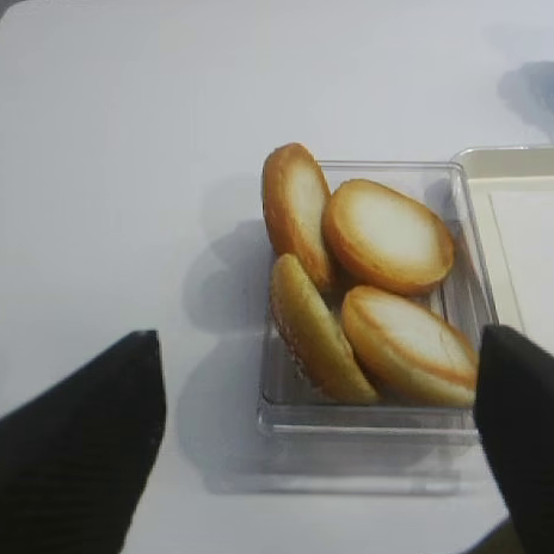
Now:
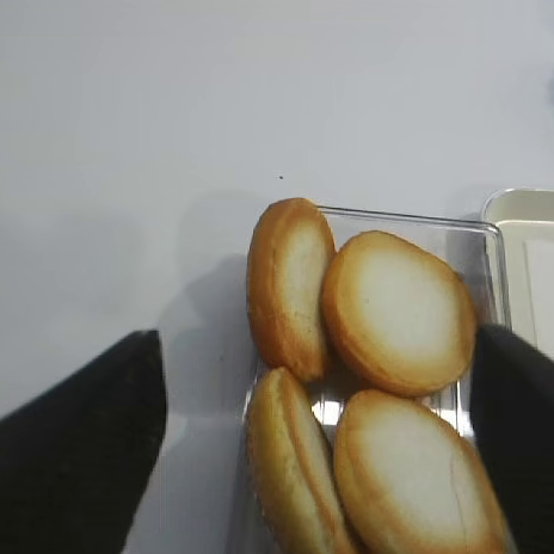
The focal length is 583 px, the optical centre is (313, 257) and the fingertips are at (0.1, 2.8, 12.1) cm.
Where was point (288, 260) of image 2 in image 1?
[293, 183]
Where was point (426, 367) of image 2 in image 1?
[414, 267]
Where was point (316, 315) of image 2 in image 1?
[320, 236]
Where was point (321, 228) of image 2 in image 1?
[318, 173]
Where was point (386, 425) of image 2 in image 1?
[383, 301]
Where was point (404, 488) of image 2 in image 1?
[400, 332]
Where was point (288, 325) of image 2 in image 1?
[297, 228]
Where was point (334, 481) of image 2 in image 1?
[343, 329]
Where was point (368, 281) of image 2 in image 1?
[359, 209]
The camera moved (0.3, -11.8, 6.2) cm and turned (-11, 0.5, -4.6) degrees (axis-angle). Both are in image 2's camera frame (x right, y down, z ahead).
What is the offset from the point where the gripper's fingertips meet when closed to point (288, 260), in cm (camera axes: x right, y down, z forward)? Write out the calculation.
In image 1: (293, 183)
Lens distortion: small
Without the rotation = (293, 183) rotated by (11, -0.5, 4.6) degrees = (298, 63)
Shift in y = 63 - 260 = -197 px
Pixels from centre = 63 - 257 = -194 px
Depth = (focal length * move down - pixels from centre * move ahead) / shift = (583 * (-11.8) - (-194) * 6.2) / (-197) = (-6879.4 - (-1202.8)) / (-197) = -5676.6 / (-197) = 28.8 cm
Right of the camera = (x - centre x) * depth / focal length = (288 - 313) * 28.8 / 583 = -1.2 cm
Down from the camera = (y - centre y) * depth / focal length = (260 - 257) * 28.8 / 583 = 0.1 cm
From the fingertips = (right, down, depth) - fingertips = (-1.2, 0.1, 28.8) - (0.1, 2.8, 12.1) = (-1.3, -2.7, 16.7) cm
Between the fingers? no
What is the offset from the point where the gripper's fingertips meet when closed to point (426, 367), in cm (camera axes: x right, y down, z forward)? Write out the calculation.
In image 1: (414, 267)
Lens distortion: small
Without the rotation = (414, 267) rotated by (11, -0.5, 4.6) degrees = (414, 162)
Shift in y = 162 - 367 = -205 px
Pixels from centre = 162 - 257 = -95 px
Depth = (focal length * move down - pixels from centre * move ahead) / shift = (583 * (-11.8) - (-95) * 6.2) / (-205) = (-6879.4 - (-589)) / (-205) = -6290.4 / (-205) = 30.7 cm
Right of the camera = (x - centre x) * depth / focal length = (426 - 313) * 30.7 / 583 = 6.0 cm
Down from the camera = (y - centre y) * depth / focal length = (367 - 257) * 30.7 / 583 = 5.8 cm
From the fingertips = (right, down, depth) - fingertips = (6.0, 5.8, 30.7) - (0.1, 2.8, 12.1) = (5.9, 3.0, 18.6) cm
Between the fingers? no
